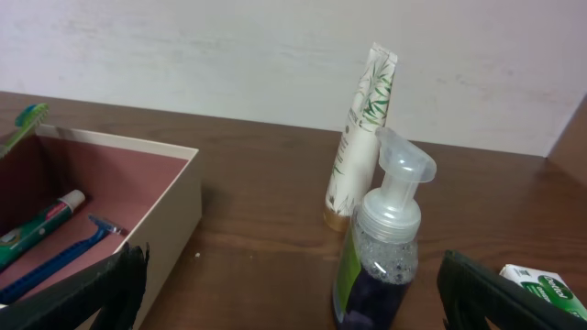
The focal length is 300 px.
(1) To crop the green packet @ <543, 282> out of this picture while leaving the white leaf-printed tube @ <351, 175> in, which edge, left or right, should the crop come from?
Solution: Right
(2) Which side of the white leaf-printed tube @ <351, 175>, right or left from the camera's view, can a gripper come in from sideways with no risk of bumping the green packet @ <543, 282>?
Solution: Left
